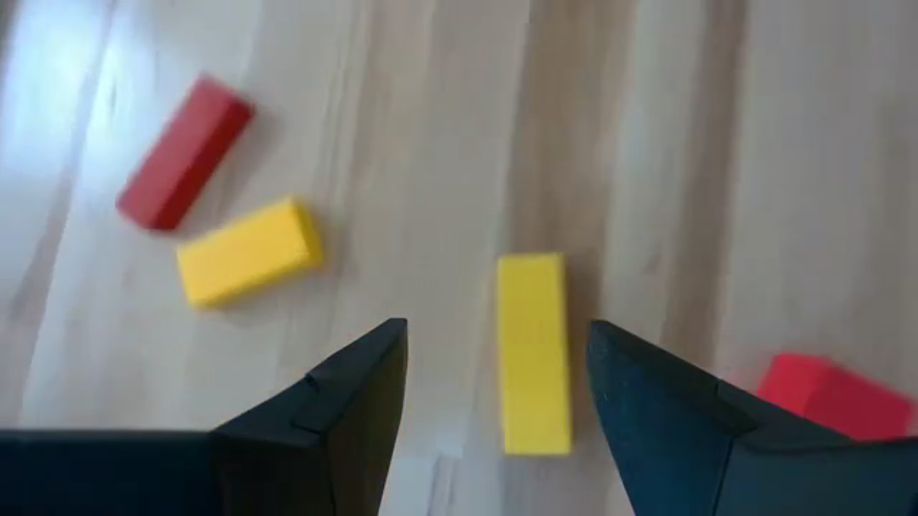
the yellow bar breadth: 1.0 in
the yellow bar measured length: 2.9 in
